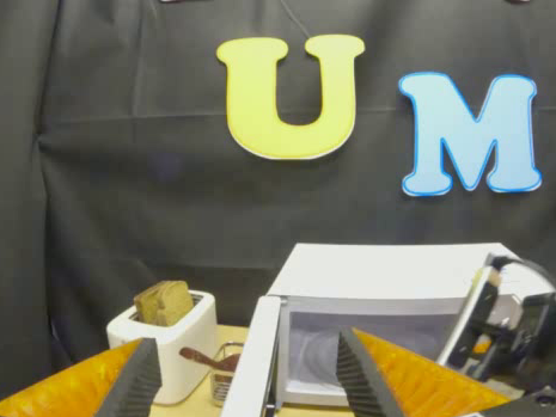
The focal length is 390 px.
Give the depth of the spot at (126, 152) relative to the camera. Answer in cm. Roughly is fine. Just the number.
88
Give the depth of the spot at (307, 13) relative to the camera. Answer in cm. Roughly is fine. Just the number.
85
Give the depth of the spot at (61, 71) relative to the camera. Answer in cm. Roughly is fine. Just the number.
86
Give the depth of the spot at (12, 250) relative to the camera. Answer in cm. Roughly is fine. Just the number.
76
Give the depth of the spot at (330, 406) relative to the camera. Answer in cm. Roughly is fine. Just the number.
59
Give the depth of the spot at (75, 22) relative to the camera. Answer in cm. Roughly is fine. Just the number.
85
